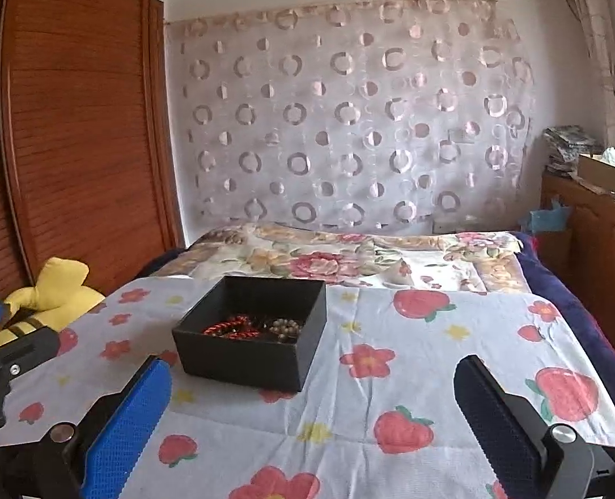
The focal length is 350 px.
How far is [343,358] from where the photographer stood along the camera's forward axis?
1.140 feet

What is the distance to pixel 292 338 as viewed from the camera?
0.341 metres

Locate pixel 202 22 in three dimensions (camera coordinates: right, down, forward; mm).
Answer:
(-720, -1558, 1950)

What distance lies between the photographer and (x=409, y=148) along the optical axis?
201.1 cm

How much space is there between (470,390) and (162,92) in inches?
98.59

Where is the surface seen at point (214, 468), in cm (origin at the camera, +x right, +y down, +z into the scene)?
(-7.2, 16.7, 22.2)

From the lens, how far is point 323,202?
7.349ft

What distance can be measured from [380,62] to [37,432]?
220.7 centimetres

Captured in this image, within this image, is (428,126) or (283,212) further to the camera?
(283,212)

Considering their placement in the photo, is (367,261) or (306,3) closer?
(367,261)

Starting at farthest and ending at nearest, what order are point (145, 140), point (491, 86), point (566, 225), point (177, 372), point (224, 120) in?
point (224, 120), point (491, 86), point (566, 225), point (145, 140), point (177, 372)

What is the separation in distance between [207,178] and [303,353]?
7.280ft

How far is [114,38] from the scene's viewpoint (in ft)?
3.195

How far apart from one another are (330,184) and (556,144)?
1.486m

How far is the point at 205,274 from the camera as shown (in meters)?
1.159

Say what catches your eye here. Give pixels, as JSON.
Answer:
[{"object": "red corded bracelet", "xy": [233, 325]}]

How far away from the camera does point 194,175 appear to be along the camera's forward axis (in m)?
2.342

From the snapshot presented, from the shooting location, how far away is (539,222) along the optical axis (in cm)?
154.8
